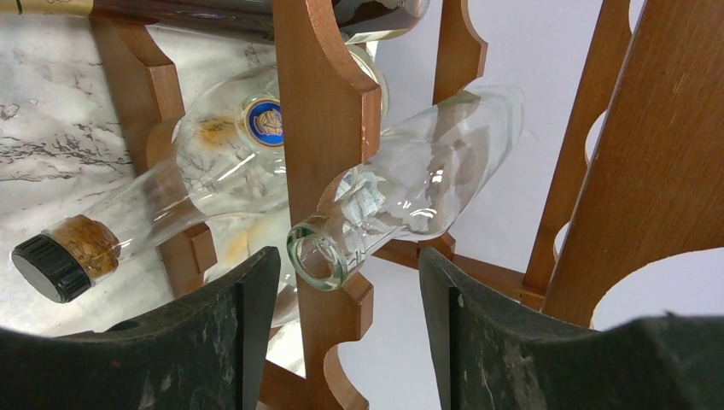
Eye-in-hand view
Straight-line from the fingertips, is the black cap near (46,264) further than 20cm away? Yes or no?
no

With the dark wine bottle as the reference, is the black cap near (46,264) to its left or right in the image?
left

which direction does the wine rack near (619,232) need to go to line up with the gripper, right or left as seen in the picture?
left

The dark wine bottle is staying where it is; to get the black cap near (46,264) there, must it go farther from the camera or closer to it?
farther

